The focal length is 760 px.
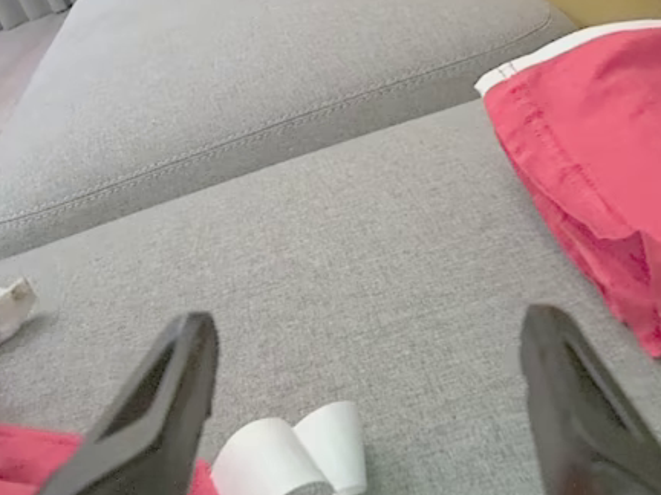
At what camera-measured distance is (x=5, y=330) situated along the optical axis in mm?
307

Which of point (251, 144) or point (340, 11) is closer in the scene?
point (251, 144)

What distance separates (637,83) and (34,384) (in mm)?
248

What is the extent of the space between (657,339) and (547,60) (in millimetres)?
134

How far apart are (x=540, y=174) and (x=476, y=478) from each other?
0.113m

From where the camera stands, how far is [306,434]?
0.641 feet

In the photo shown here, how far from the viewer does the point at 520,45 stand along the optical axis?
60.6 centimetres

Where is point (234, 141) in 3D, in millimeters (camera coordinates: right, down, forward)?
(-74, -83, 598)

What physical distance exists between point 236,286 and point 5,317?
0.092 m

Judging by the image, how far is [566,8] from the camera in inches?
27.50

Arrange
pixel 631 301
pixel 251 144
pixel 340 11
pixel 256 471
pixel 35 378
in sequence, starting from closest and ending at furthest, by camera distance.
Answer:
pixel 256 471
pixel 631 301
pixel 35 378
pixel 251 144
pixel 340 11

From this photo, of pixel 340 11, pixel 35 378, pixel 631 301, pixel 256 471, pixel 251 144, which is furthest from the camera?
pixel 340 11

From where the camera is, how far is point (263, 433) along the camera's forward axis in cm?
18.7

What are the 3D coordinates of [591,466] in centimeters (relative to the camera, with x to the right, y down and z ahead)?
(2.8, 2.4, 8.0)

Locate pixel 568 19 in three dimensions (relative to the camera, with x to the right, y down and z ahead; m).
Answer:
(0.220, -0.211, 0.697)

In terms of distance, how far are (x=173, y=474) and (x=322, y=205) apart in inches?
10.54

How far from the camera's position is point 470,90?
60.5cm

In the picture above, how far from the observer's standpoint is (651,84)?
0.269 metres

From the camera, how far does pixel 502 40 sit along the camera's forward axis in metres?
0.607

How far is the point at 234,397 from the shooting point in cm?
24.6

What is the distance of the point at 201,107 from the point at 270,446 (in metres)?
0.477

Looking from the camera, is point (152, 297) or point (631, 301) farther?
point (152, 297)
